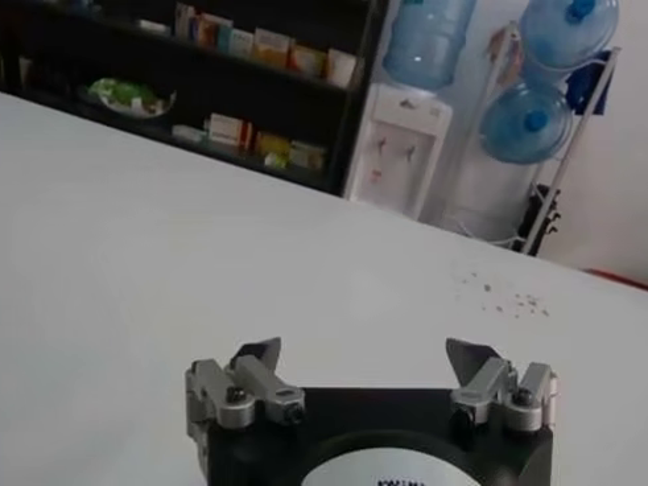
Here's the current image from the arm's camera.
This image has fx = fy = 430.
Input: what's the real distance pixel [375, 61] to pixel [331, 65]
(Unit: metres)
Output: 0.19
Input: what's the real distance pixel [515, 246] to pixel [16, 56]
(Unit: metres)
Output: 2.16
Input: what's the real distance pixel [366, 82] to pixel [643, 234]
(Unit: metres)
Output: 1.39
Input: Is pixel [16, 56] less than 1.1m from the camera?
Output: no
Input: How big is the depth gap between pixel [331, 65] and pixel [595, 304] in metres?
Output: 1.08
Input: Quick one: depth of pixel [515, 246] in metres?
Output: 1.80
